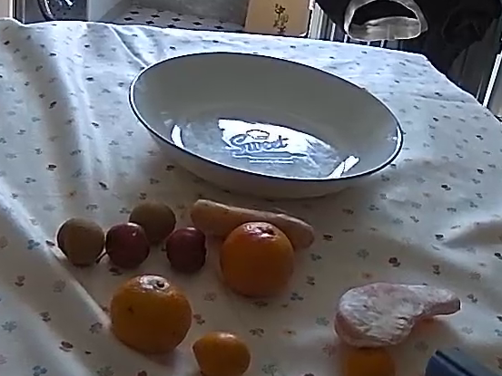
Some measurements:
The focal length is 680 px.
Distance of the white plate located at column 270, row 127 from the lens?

Relative to the camera, the white plate located at column 270, row 127 sits at a depth of 21.8in.

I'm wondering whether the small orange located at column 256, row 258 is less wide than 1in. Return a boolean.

false

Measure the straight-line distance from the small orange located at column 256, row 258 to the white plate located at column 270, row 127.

As the crow flies, the small orange located at column 256, row 258 to the white plate located at column 270, row 127 is 8.0in.

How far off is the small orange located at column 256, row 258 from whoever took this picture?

In camera coordinates, the small orange located at column 256, row 258 has a depth of 14.6in.

